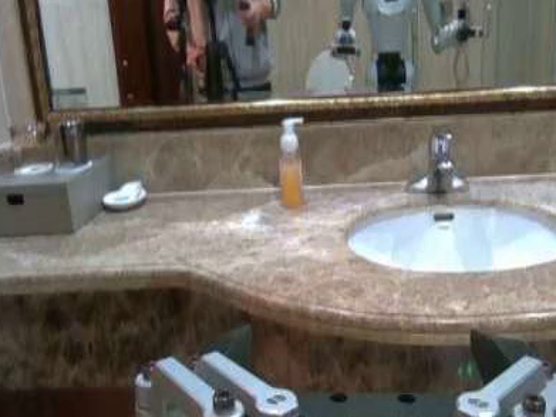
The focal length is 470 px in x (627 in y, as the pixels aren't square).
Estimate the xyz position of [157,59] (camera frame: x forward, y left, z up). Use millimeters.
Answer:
(2094, 531, 501)

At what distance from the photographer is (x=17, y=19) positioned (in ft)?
3.374

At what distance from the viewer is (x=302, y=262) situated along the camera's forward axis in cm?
71.7

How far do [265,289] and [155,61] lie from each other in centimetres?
162.6

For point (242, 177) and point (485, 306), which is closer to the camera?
point (485, 306)

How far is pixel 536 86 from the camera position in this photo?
89.6 cm

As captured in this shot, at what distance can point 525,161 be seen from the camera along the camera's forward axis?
3.043 feet

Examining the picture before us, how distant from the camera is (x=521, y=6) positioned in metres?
2.478

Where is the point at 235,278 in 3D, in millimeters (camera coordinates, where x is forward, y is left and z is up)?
(703, 62, -78)

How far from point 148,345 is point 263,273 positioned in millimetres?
250

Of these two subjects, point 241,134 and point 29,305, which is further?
point 241,134

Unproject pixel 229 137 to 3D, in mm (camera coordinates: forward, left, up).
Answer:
(1019, 103, 118)

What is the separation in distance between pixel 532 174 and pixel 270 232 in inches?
22.94

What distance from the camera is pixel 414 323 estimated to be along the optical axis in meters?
0.556

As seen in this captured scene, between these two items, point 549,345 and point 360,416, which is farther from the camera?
point 549,345

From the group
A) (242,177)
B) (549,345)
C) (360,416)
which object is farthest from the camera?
(242,177)

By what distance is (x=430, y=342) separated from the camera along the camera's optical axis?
0.553m

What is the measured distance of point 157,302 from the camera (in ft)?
2.589

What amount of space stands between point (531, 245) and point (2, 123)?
1108mm

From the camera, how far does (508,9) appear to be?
102.64 inches

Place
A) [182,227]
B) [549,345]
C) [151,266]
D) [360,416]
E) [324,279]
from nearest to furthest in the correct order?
[360,416], [549,345], [324,279], [151,266], [182,227]

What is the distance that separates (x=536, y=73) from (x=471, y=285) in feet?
7.161

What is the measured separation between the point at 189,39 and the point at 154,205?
3.086ft
